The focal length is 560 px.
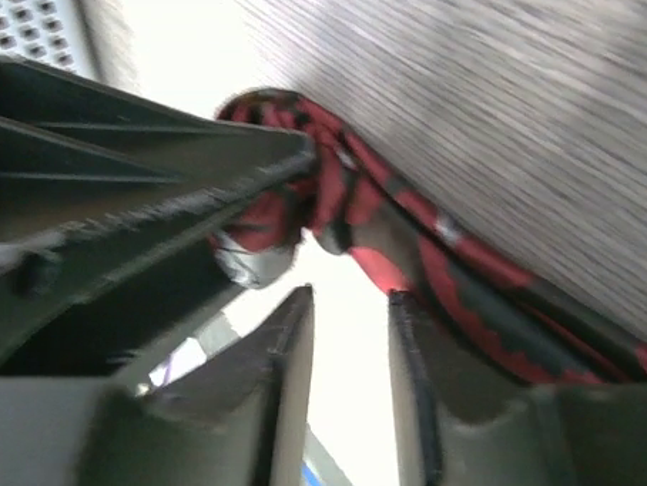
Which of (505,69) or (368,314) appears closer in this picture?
(505,69)

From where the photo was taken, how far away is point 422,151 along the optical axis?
0.133 meters

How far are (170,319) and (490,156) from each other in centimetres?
8.7

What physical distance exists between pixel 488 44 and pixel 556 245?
4.2 cm

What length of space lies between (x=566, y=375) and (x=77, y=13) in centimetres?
33.6

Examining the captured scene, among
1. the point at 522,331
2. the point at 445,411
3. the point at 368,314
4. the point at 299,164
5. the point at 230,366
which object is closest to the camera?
the point at 445,411

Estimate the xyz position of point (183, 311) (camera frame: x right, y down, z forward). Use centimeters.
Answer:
(-3.6, 1.7, 14.5)

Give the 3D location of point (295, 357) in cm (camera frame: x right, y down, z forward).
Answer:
(-0.5, 2.2, 10.8)

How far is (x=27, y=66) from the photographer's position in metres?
0.137

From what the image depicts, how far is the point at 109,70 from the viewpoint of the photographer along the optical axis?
1.146 feet

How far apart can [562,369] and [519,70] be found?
2.35 inches

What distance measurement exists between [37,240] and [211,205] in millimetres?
39

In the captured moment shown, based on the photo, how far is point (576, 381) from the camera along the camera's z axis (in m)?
0.108

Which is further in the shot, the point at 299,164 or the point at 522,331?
the point at 299,164

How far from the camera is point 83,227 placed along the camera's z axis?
10.7cm

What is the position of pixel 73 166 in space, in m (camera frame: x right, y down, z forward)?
(-0.057, -0.018, 0.130)

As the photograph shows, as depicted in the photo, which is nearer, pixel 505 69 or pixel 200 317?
pixel 505 69

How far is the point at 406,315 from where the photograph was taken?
11.9 cm

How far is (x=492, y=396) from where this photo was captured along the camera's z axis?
0.076 m

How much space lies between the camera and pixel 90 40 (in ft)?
1.171

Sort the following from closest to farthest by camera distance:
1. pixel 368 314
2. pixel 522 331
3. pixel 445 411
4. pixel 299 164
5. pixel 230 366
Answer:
pixel 445 411 < pixel 230 366 < pixel 522 331 < pixel 299 164 < pixel 368 314

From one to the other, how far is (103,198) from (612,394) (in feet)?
0.374

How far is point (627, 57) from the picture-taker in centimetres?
8.2
